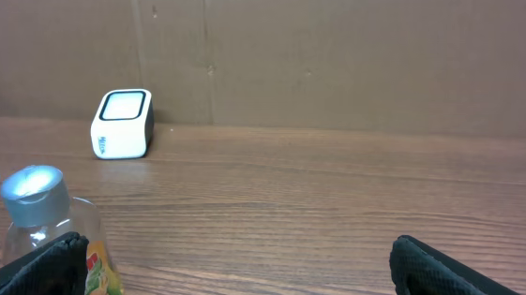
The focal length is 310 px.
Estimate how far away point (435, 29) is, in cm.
51.9
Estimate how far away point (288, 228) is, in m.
0.36
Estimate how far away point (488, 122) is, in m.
0.57
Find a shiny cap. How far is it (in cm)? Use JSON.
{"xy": [35, 195], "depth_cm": 17.3}
